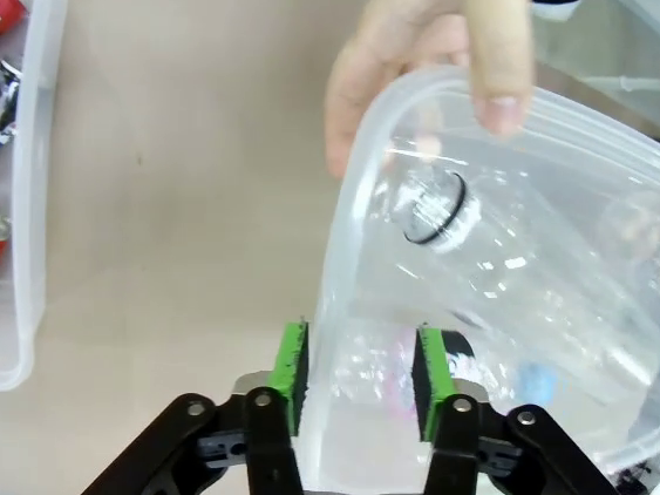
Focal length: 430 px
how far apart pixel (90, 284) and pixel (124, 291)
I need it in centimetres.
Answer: roughly 3.3 centimetres
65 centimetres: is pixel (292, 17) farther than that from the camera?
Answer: No.
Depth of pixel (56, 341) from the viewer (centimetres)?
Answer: Its depth is about 33.9 centimetres.
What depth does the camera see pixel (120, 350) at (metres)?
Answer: About 0.358 metres.
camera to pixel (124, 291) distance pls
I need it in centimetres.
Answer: Somewhere near 34.6 centimetres.
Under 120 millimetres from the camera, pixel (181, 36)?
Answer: No.
